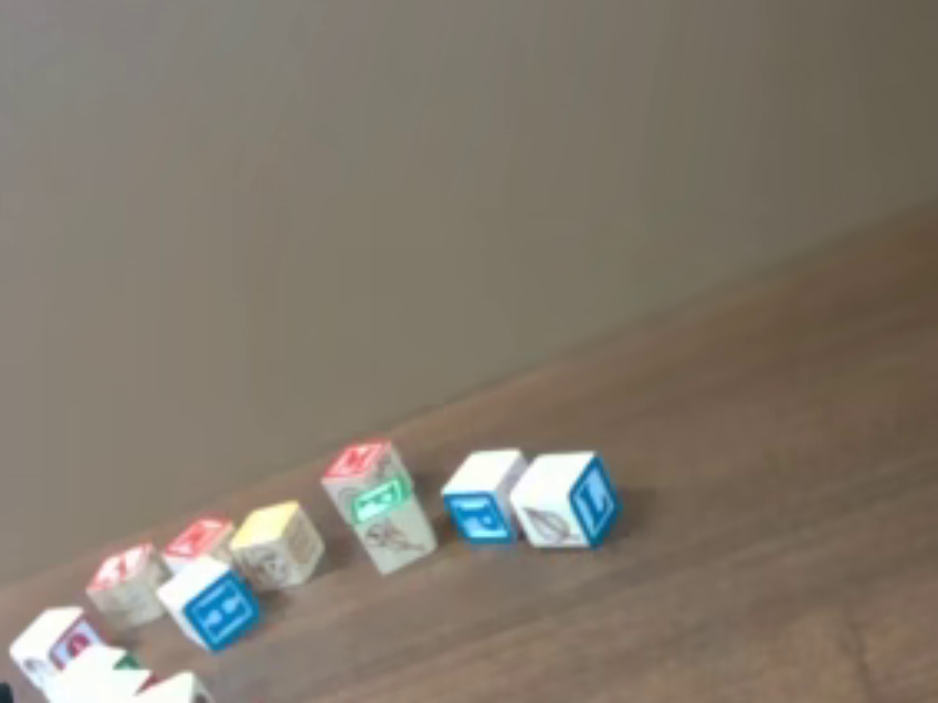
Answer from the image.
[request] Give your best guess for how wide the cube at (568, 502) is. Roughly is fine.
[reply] 45 millimeters.
